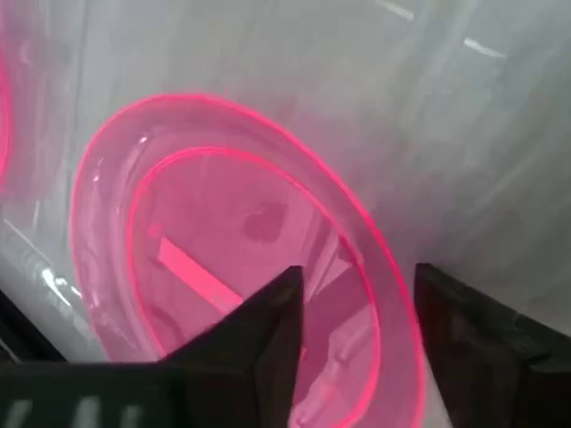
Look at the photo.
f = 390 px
**Question:** What depth does the camera see the spot at (452,118) at?
**Answer:** 0.094 m

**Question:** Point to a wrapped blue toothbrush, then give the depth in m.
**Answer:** No wrapped blue toothbrush in this image

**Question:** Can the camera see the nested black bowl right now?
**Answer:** No

